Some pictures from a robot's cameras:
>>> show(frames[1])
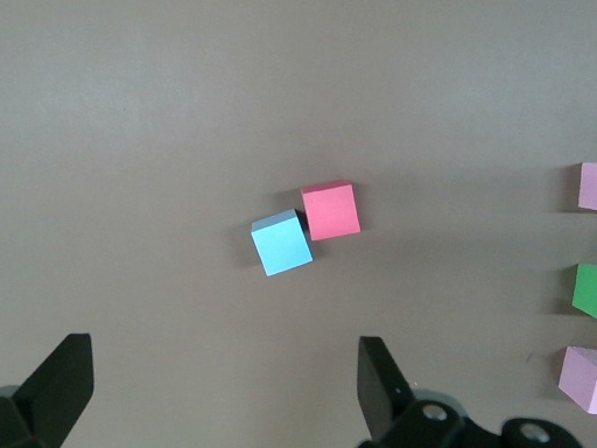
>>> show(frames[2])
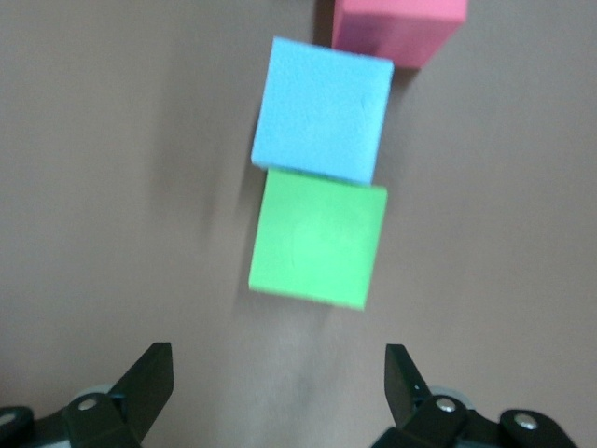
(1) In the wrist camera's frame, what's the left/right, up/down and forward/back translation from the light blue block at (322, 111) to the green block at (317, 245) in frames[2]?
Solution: 0.2 cm to the left, 6.5 cm down, 0.7 cm forward
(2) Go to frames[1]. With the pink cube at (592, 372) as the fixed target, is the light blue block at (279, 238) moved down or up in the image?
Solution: down
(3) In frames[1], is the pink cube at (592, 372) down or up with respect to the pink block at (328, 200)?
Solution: down
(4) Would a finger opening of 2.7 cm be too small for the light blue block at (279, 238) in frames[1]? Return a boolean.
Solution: true
